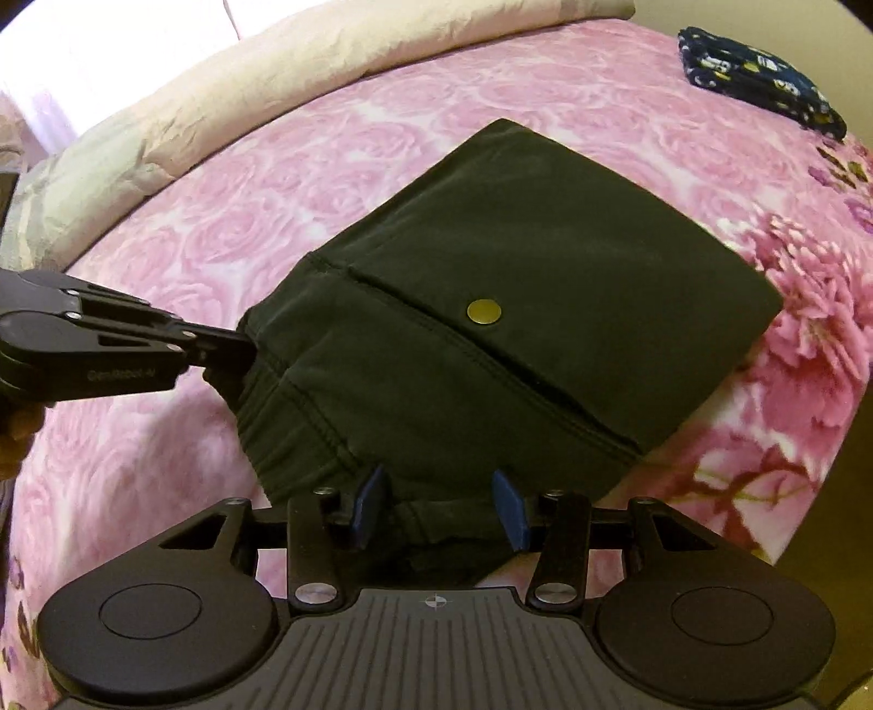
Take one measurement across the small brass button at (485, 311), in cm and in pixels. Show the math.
Real size ≈ 1.5 cm
Edge pixels: (467, 311), (501, 311)
Apparent size = 501 - 467 = 34 px
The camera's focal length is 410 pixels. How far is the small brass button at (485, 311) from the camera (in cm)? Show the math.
Depth = focal length × real size / apparent size = 410 × 1.5 / 34 = 18.1 cm
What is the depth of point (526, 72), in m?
0.477
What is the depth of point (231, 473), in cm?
21.9
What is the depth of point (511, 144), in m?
0.249
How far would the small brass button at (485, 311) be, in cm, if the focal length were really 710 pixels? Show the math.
Depth = focal length × real size / apparent size = 710 × 1.5 / 34 = 31.3 cm
